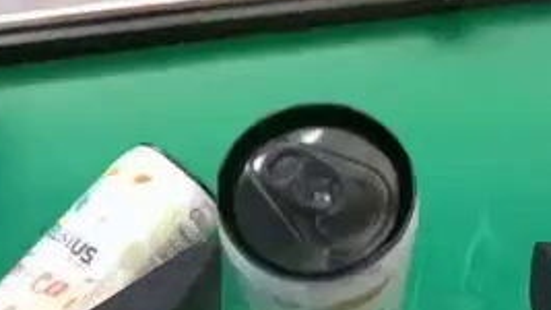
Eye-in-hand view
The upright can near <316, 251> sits 170 millimeters from the camera.
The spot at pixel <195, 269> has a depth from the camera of 93 millimeters.
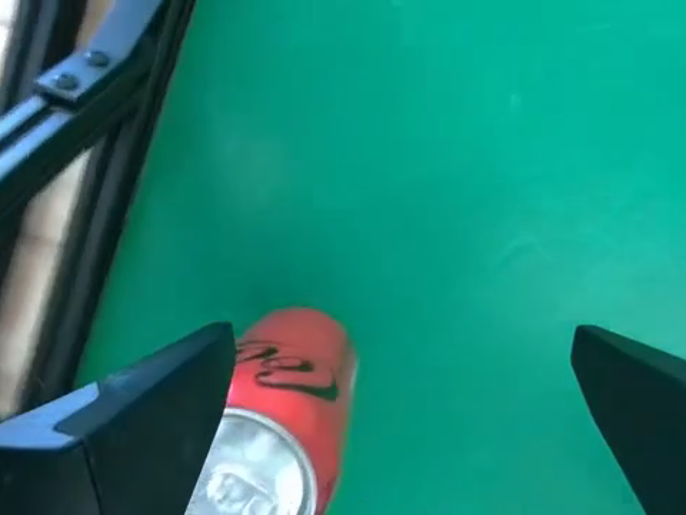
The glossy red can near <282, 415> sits 145 millimeters from the camera.
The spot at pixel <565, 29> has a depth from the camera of 234 millimeters.
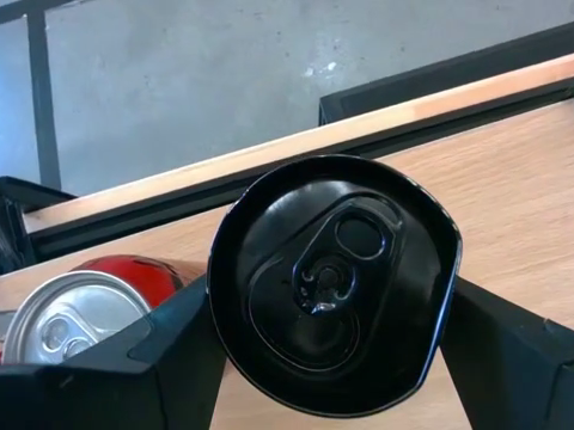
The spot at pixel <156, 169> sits 1211 millimeters from the camera.
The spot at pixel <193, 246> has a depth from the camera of 250 millimeters.
